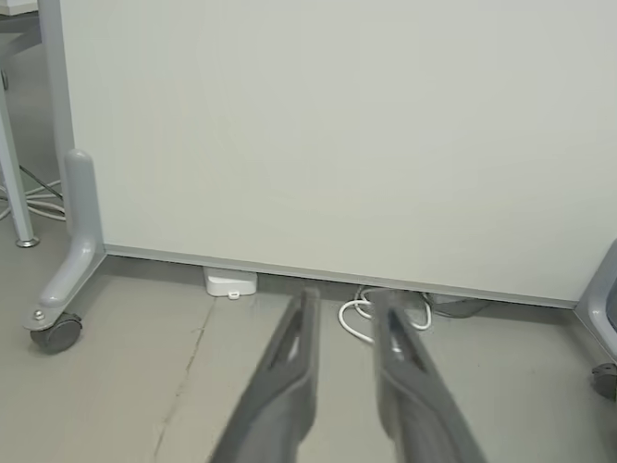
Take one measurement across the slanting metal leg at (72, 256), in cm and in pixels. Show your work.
Actual size ≈ 23.7 cm
Edges: (57, 319), (94, 171)
Size in pixels = √((94 − 57)² + (319 − 171)²) = 153 px
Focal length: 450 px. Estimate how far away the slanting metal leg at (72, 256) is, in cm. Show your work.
Distance = focal length × actual size ÷ size in pixels = 450 × 23.7 ÷ 153 = 69.7 cm
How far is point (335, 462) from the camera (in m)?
0.61
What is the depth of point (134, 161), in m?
0.70
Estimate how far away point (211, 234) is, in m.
0.78
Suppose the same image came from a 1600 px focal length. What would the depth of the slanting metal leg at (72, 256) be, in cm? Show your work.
Distance = focal length × actual size ÷ size in pixels = 1600 × 23.7 ÷ 153 = 247.8 cm
